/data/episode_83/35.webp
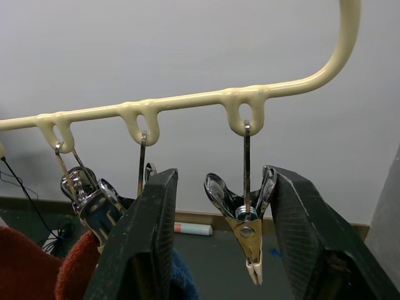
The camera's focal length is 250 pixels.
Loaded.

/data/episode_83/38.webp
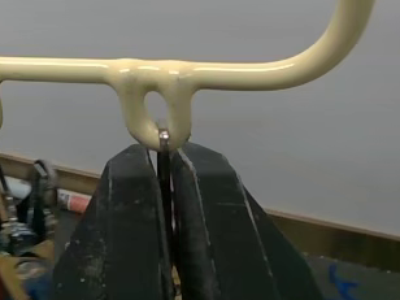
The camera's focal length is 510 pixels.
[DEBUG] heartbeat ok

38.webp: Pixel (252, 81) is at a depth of 9.5 cm.
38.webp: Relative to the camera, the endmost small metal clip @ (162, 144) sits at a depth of 9.5 cm.
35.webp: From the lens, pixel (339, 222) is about 6.5 cm away.
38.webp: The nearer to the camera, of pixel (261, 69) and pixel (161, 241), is pixel (161, 241).
